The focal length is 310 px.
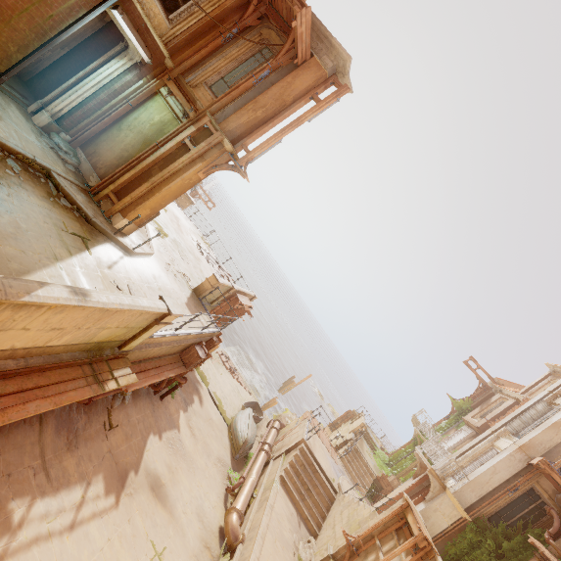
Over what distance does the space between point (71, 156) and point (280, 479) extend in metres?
15.6

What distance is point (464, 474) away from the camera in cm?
1532

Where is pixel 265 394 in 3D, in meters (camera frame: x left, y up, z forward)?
(1.84, -13.82, 39.02)

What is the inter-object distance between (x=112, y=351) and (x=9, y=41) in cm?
772

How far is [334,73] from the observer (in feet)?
33.0

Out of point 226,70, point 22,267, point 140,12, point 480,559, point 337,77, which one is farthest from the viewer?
point 480,559

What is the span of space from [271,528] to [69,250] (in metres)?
11.6

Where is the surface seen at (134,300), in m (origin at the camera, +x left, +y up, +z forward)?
(2.76, -0.36, 5.92)

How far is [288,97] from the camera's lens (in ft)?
32.2

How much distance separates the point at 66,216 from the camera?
798cm

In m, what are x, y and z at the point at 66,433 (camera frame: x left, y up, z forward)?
(4.77, -3.37, 7.10)

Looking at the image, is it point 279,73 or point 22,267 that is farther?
point 279,73

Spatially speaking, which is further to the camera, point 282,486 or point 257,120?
point 282,486

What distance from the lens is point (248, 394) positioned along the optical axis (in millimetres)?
31945

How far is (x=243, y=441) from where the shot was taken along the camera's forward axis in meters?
16.6

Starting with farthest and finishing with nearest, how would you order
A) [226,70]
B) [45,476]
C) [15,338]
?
[226,70]
[45,476]
[15,338]

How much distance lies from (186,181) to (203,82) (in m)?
3.67

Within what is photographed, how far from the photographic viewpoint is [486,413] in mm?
26686

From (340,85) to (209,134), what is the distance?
447 centimetres

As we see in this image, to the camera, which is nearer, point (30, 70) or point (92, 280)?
point (92, 280)

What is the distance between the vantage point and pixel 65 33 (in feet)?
24.8

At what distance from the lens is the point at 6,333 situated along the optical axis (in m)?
4.06

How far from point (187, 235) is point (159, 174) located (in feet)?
34.6
